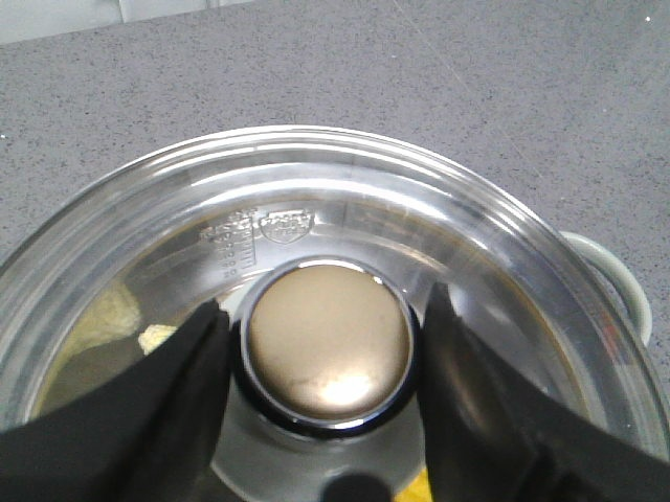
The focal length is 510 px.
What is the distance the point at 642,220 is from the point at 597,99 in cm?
14.2

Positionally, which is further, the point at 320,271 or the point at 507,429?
the point at 320,271

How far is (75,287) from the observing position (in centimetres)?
20.1

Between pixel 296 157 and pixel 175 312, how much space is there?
0.093m

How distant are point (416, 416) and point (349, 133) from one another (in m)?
0.152

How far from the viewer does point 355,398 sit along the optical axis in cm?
10.1

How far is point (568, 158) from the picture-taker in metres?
0.449

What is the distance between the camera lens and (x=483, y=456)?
0.274ft

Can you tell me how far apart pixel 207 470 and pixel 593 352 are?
16.0 centimetres

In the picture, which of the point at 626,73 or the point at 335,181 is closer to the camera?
the point at 335,181

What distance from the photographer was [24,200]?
1.228 feet

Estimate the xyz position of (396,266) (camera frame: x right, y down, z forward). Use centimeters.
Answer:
(3.0, 1.9, 25.1)

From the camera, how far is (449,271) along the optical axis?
0.245 meters

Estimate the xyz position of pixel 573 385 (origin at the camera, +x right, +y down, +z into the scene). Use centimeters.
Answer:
(9.4, 6.2, 20.4)

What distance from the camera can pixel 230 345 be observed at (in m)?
0.111

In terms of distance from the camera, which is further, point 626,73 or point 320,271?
point 626,73

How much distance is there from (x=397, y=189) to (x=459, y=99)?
0.278 meters

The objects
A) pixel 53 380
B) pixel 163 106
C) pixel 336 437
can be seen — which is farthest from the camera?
pixel 163 106

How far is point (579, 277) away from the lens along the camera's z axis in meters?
0.215

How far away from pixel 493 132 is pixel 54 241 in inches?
14.61

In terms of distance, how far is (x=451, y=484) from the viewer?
0.095m

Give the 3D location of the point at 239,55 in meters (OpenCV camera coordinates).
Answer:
(-0.092, -0.163, 0.488)

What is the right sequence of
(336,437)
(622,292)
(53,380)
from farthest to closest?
(622,292)
(53,380)
(336,437)
